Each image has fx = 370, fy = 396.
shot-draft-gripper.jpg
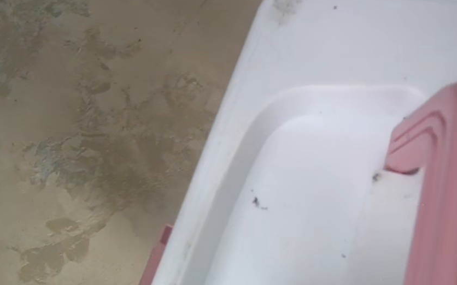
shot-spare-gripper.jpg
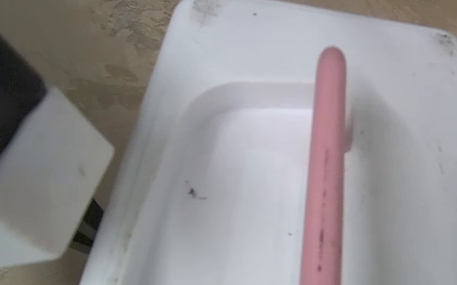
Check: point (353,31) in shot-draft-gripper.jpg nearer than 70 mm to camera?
No.
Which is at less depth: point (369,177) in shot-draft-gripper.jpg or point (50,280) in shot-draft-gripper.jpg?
Point (369,177) in shot-draft-gripper.jpg.
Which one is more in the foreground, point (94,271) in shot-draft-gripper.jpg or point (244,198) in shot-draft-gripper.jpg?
Point (244,198) in shot-draft-gripper.jpg.
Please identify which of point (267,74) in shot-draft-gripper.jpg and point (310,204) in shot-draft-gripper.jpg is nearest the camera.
Point (310,204) in shot-draft-gripper.jpg.
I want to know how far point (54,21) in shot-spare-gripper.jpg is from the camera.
368 mm.
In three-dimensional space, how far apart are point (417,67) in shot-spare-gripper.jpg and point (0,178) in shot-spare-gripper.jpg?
147 mm.
